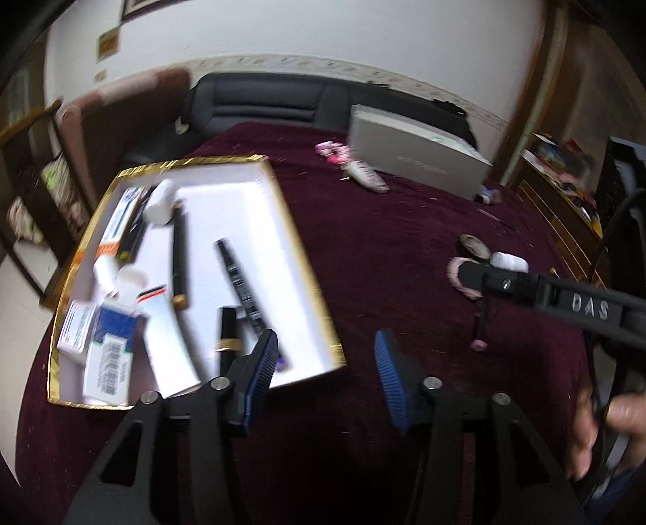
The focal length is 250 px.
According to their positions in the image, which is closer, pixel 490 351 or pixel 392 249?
pixel 490 351

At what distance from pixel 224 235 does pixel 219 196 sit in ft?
0.280

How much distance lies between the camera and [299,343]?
19.5cm

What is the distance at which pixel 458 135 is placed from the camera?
1.212m

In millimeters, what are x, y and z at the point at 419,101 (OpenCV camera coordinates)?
(586, -1053, 1169)

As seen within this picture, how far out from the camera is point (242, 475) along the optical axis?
0.119 metres

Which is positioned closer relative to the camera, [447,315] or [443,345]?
[443,345]

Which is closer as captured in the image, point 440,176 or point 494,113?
point 440,176

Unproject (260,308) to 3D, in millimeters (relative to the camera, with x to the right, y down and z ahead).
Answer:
(-55, 31, 210)

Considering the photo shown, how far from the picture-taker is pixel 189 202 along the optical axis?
0.286 meters

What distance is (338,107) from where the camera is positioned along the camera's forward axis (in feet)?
3.769

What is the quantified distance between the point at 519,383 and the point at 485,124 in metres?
1.906

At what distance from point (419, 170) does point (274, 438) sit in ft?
1.570

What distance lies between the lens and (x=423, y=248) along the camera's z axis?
0.313m

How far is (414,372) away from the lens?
81 millimetres

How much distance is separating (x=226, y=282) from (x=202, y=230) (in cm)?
8.3

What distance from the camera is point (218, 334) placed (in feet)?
0.568
